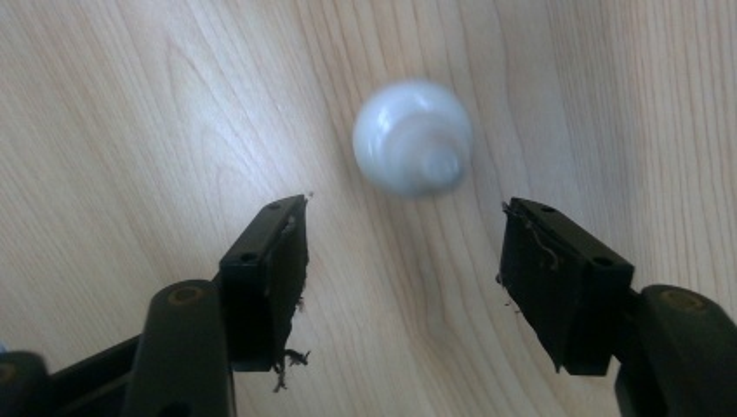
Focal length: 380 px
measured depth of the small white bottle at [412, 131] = 0.137 metres
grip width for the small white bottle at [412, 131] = 0.045 metres
